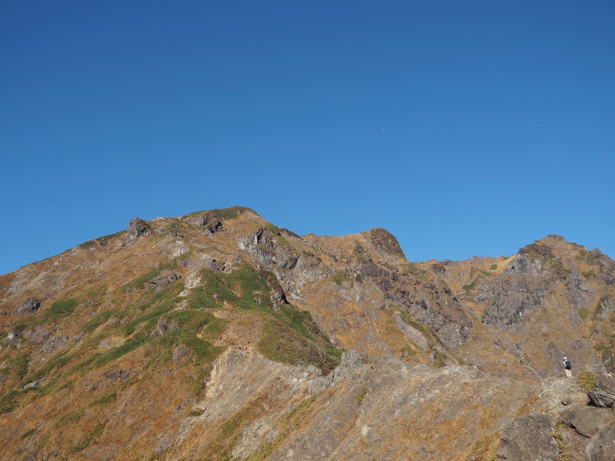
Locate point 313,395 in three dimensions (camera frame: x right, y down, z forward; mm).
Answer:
(575, 15329, 40546)

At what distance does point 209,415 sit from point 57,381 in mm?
31589

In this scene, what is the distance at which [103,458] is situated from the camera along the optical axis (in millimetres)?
48209

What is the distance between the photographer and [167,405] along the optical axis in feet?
177

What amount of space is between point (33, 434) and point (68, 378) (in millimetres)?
12361

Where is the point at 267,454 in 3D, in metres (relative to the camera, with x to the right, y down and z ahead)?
(-3.28, 18.36, 36.01)

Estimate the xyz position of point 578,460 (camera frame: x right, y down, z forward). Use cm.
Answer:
(1235, 1052, 2015)

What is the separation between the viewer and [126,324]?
7974 centimetres

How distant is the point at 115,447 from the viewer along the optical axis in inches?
1944

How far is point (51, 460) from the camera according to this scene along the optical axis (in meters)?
49.7

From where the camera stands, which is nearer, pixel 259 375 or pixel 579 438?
pixel 579 438

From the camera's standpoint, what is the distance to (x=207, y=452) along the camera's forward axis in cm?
4179

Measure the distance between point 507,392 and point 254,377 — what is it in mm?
31922

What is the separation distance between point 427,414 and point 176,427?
32679mm

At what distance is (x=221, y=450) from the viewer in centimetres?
4106

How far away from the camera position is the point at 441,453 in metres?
25.7

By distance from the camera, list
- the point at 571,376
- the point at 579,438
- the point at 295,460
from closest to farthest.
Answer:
the point at 579,438 < the point at 571,376 < the point at 295,460

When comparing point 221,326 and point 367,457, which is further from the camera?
point 221,326

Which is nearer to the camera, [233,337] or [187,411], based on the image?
[187,411]

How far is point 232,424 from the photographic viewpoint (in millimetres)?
44382

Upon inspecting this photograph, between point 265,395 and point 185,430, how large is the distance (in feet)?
34.7

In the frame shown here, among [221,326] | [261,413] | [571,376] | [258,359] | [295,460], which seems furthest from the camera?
[221,326]

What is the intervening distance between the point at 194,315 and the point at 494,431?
5350cm
